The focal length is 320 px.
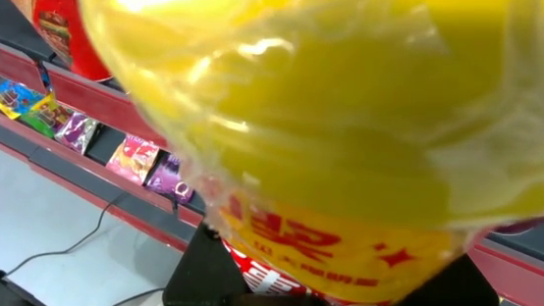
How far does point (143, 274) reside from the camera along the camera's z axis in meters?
1.148

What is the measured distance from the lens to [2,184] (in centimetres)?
136.8

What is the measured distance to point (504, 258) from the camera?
0.231 m

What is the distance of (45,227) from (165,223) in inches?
20.89

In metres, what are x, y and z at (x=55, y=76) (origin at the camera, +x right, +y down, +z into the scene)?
(-0.228, -0.081, 0.350)

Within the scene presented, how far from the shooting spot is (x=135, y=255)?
117.9 cm

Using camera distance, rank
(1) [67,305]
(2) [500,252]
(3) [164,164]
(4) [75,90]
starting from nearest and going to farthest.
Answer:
(2) [500,252], (4) [75,90], (3) [164,164], (1) [67,305]

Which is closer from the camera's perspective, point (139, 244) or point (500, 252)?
point (500, 252)

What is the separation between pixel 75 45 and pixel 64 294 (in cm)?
118.8

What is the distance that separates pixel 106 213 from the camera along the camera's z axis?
4.136ft

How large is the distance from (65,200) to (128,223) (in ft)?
1.028

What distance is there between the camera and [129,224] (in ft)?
3.924

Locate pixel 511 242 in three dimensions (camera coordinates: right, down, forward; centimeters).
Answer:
(17.3, 6.5, 22.6)

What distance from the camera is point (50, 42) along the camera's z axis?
0.294 m

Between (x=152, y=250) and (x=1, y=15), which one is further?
(x=152, y=250)

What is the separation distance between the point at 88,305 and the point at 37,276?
23.8cm

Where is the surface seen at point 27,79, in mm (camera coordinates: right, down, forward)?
(-282, -84, 384)

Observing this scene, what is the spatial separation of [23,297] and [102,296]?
83.7cm

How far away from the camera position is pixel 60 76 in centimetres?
34.7

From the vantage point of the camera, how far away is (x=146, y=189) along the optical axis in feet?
2.420

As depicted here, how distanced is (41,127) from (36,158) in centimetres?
57.7

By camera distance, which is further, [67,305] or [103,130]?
[67,305]

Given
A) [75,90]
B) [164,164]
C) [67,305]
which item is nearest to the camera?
[75,90]
